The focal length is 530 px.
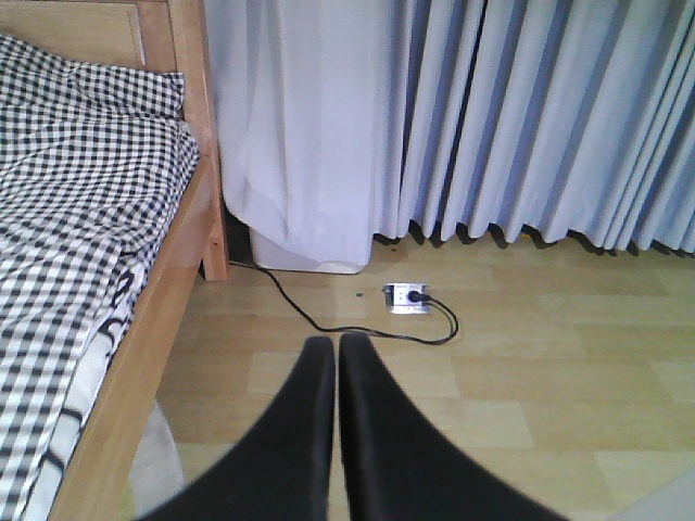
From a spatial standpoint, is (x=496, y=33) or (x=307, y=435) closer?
(x=307, y=435)

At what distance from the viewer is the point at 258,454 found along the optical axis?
7.3cm

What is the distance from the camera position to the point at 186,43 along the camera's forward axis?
3.885 ft

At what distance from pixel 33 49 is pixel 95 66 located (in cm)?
12.4

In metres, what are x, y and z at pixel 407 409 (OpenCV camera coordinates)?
(0.012, 0.028, 0.087)

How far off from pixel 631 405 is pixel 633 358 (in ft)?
0.55

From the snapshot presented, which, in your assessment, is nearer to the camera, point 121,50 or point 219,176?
point 121,50

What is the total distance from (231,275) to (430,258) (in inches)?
24.58

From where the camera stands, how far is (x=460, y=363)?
4.460ft

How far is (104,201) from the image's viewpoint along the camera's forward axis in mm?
917

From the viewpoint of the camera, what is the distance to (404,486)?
65 millimetres

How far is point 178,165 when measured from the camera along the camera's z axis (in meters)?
1.10

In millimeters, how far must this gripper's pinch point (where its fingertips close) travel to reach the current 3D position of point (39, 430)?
539

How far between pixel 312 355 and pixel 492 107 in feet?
5.06

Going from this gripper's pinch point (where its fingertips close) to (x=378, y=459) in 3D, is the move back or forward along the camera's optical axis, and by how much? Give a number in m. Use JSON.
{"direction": "back", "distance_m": 0.048}

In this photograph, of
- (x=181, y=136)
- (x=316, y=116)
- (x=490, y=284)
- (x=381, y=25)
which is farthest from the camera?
(x=490, y=284)

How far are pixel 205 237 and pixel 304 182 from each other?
293 mm

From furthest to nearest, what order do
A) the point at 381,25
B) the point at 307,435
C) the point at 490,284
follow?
the point at 490,284
the point at 381,25
the point at 307,435

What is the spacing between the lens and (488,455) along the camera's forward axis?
114.7 cm

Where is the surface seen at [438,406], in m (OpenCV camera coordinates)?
(0.237, 0.390, 1.246)

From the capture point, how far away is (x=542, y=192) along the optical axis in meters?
1.69

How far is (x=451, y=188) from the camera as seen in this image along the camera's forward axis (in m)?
1.63

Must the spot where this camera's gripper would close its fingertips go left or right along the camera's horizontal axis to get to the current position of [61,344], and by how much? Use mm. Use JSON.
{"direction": "left", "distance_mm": 309}

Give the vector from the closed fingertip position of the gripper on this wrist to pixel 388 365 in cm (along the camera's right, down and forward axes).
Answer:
(13.1, 28.8, 122.1)

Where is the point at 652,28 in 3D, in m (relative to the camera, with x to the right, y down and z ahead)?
(0.814, -0.539, 1.391)

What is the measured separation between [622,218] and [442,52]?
789mm
